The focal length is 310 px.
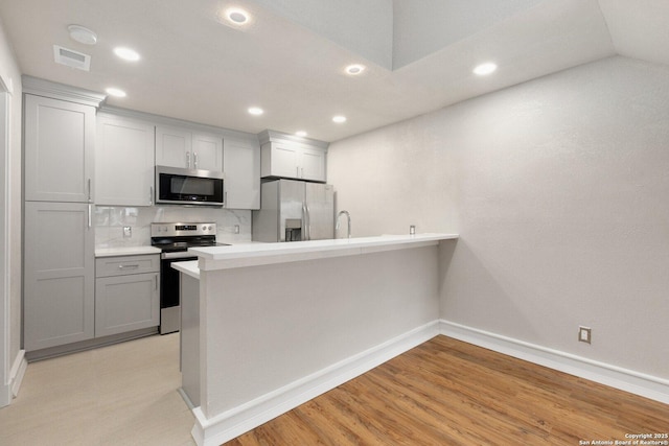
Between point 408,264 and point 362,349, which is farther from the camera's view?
point 408,264

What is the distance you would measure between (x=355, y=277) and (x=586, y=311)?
1.82 meters

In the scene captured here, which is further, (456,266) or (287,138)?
(287,138)

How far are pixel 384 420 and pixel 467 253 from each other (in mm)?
1867

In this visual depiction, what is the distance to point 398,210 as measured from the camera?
381 centimetres

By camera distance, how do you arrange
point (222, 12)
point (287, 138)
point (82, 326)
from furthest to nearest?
point (287, 138)
point (82, 326)
point (222, 12)

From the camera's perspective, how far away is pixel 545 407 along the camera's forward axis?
6.57 ft

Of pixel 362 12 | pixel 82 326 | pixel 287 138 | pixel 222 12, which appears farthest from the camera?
pixel 287 138

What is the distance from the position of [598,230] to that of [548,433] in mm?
1516

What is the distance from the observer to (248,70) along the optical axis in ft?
8.22

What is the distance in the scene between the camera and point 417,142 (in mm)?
3600

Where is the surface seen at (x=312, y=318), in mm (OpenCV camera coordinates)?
(-155, 657, 2139)

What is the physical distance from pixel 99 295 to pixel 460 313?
358cm

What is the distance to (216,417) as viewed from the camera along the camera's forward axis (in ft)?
5.50

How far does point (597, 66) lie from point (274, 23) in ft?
7.87

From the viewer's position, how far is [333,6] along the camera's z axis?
214 cm

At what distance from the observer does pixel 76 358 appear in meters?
2.76

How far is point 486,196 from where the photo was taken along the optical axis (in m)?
2.99

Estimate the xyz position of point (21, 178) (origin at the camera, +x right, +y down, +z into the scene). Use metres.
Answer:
(-2.63, -0.38, 2.60)

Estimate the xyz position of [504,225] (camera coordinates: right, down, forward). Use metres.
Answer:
(1.57, 0.02, 2.87)

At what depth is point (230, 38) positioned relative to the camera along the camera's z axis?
6.73 ft

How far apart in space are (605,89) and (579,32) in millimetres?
571

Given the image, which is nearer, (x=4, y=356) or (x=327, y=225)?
(x=4, y=356)
